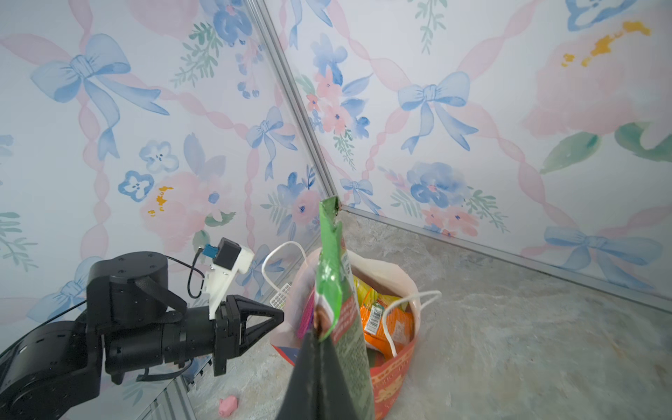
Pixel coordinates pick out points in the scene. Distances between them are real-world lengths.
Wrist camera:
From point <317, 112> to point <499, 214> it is fifty-five centimetres.
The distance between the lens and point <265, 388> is fifty-six centimetres.
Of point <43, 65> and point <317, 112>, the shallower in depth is point <43, 65>.
